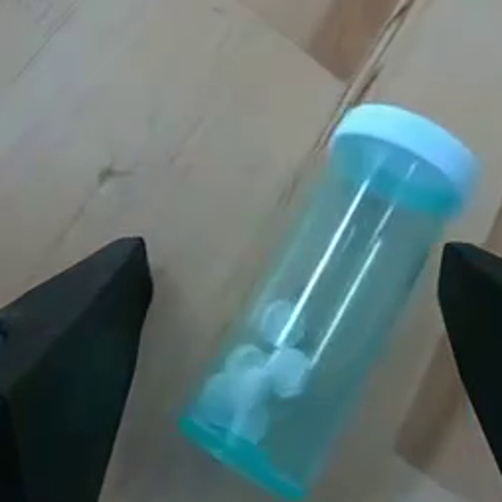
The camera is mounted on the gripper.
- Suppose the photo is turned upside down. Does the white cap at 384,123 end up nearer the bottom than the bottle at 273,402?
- Yes
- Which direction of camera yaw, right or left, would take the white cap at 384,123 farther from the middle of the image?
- Left
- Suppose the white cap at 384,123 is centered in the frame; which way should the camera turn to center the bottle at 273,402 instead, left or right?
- Left
